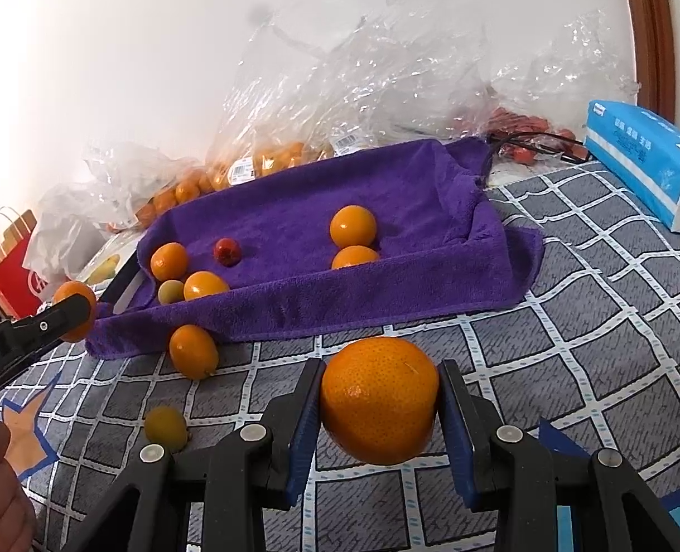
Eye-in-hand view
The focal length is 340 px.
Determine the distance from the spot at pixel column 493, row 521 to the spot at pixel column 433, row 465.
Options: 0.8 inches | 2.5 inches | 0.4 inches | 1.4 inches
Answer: 1.4 inches
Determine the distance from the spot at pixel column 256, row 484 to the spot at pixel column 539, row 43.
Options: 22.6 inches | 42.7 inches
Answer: 22.6 inches
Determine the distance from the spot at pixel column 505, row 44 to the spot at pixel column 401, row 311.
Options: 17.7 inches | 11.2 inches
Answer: 17.7 inches
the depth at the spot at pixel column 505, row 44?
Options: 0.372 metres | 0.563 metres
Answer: 0.372 metres
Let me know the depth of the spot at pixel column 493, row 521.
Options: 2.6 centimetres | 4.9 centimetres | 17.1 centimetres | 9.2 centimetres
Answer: 9.2 centimetres
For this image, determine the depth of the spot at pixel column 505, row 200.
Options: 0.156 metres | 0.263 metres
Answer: 0.263 metres
